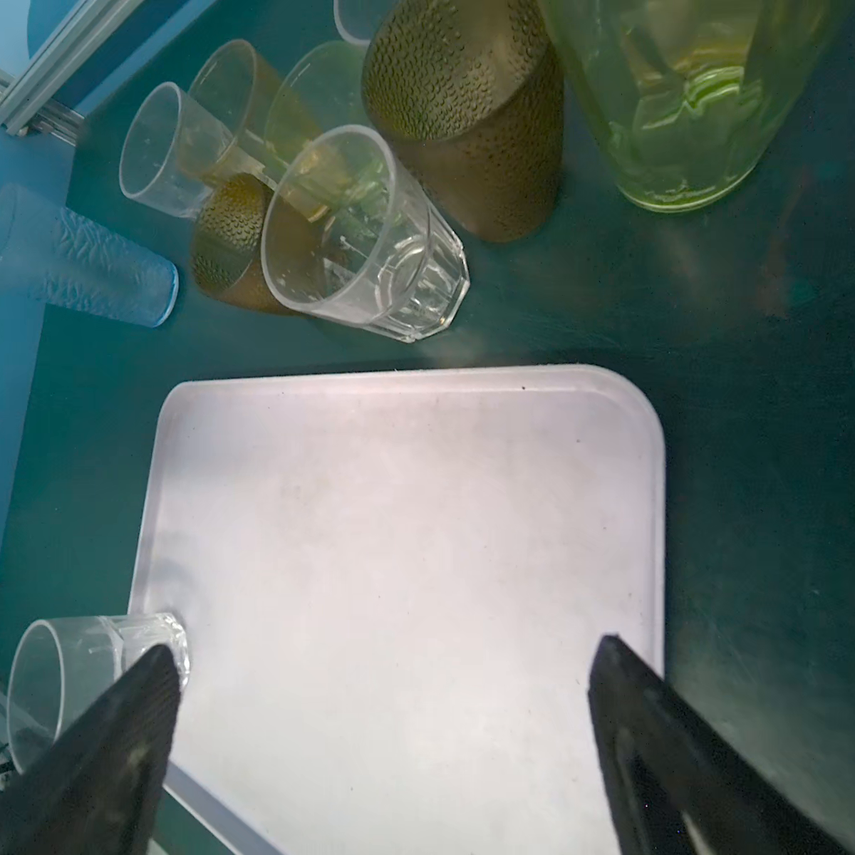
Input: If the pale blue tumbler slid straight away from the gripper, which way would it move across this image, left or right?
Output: left
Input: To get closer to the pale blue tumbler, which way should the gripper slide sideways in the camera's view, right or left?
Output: left
